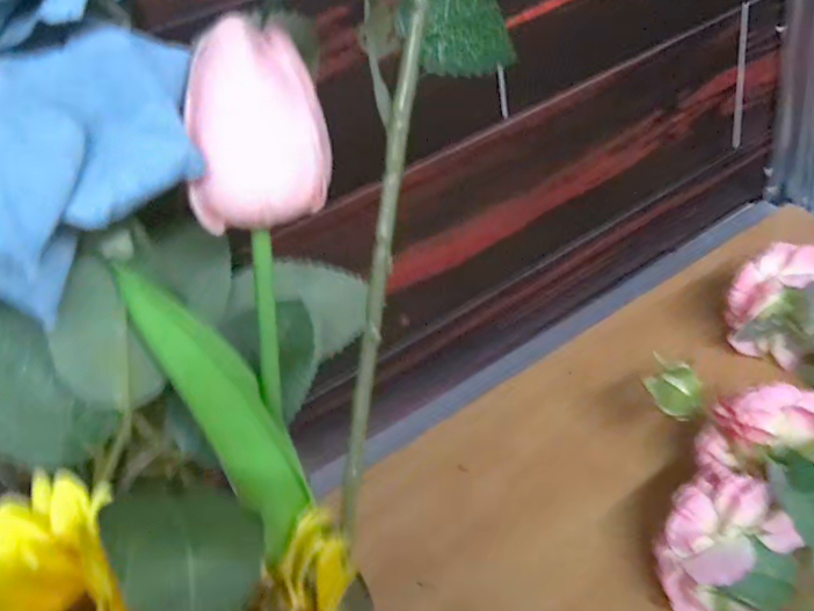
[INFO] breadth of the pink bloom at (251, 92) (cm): 3
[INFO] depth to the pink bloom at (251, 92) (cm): 17
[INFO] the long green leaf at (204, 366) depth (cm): 18
